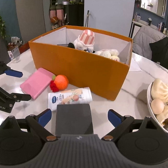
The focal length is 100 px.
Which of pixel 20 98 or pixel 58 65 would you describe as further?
pixel 58 65

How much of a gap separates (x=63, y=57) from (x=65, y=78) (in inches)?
2.23

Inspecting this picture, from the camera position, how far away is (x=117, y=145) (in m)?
0.046

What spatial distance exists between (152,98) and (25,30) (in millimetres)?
2501

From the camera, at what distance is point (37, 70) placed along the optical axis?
0.967ft

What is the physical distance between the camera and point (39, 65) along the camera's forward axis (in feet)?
0.994

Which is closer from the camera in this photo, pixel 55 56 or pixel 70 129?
pixel 70 129

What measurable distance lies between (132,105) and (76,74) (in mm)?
177

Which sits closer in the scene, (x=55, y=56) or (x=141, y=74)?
(x=55, y=56)

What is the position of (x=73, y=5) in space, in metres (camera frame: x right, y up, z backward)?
(-0.289, 2.451, -2.276)

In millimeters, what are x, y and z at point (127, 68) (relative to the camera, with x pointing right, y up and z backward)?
(83, 30, -170)

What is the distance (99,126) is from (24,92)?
0.727 feet

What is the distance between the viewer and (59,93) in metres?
0.245

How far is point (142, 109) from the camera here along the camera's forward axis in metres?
0.234

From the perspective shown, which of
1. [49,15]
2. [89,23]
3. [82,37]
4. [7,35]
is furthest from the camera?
[49,15]

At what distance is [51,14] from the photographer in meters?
2.170

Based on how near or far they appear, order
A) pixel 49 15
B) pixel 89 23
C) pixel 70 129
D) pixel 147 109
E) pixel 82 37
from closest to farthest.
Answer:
pixel 70 129, pixel 147 109, pixel 82 37, pixel 89 23, pixel 49 15

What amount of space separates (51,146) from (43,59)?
0.273 metres

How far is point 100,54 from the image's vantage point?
32.0 cm

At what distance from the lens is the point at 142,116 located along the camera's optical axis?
219 mm

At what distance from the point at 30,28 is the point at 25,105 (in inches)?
93.84

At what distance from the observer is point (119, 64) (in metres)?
0.174

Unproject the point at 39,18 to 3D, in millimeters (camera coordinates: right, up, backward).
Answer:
(-1114, 1699, -1886)
